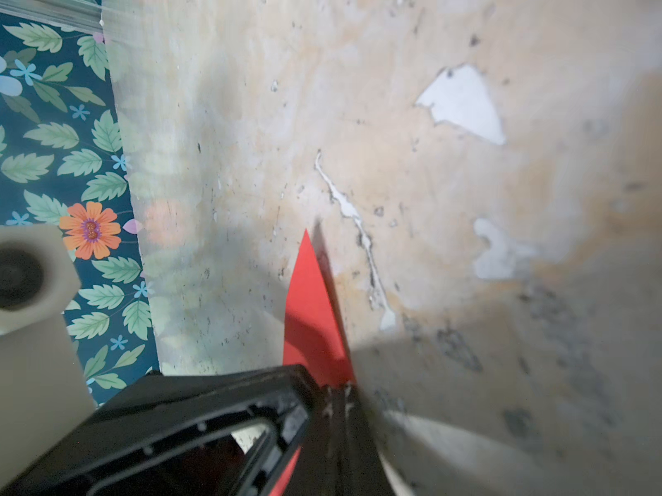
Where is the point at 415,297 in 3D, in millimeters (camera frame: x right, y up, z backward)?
(21, -11, -70)

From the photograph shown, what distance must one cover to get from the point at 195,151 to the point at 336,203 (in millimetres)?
145

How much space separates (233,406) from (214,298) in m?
0.13

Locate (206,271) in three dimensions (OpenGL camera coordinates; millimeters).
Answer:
(-93, -16, -208)

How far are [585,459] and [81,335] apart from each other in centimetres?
72.3

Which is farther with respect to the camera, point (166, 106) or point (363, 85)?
point (166, 106)

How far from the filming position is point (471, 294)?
0.195 ft

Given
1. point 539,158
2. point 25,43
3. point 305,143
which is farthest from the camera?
point 25,43

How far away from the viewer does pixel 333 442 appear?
0.07 m

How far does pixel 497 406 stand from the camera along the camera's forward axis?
5.8 cm

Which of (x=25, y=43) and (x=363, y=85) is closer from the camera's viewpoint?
(x=363, y=85)

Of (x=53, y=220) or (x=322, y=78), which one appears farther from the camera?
(x=53, y=220)

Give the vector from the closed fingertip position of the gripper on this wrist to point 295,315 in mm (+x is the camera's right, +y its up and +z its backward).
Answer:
(-14, 25, -10)

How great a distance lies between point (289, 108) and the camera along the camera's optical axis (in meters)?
0.10

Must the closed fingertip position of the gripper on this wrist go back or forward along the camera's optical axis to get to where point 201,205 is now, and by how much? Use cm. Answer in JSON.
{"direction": "forward", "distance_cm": 9.7}

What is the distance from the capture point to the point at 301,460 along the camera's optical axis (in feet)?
0.22

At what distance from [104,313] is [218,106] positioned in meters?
0.60

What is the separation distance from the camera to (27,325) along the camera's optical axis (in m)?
0.09

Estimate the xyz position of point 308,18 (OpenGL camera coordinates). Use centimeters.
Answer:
(-0.7, 6.6, -8.4)

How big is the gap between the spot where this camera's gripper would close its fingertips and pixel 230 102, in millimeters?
132

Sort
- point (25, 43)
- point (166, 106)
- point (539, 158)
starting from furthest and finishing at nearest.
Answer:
point (25, 43) → point (166, 106) → point (539, 158)

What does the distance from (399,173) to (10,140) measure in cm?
71.1

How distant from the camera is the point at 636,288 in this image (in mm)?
42

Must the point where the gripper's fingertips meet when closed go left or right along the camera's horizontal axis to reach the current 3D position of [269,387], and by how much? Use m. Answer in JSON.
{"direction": "left", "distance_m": 0.019}

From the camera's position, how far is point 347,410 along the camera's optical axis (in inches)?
3.21

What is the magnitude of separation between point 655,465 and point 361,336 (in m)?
0.06

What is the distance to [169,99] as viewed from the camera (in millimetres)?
220
